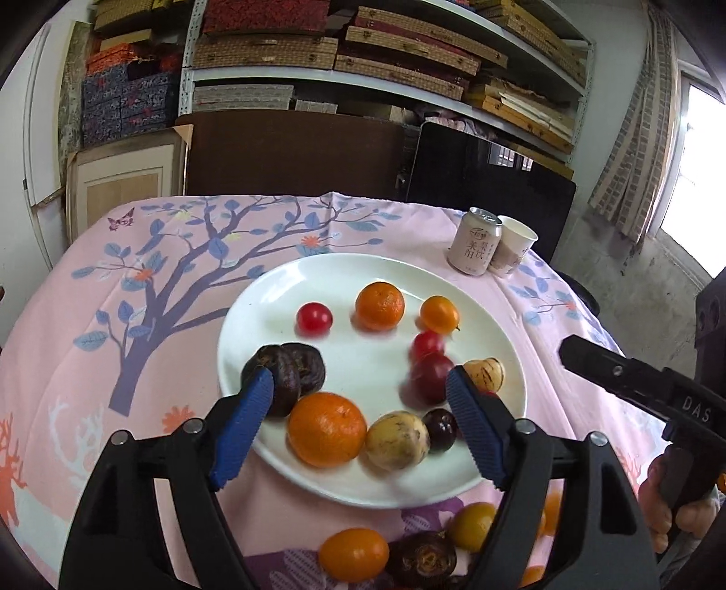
Given pixel (294,282) and pixel (272,73), return the one closer to the camera.
That would be pixel (294,282).
is pixel (242,338) further away than 0.48 m from cam
Yes or no?
no
How far into the scene is pixel (176,324), counting from the camera?
Close to 0.22 m.
What's the depth to pixel (265,294)?
About 0.24 m.
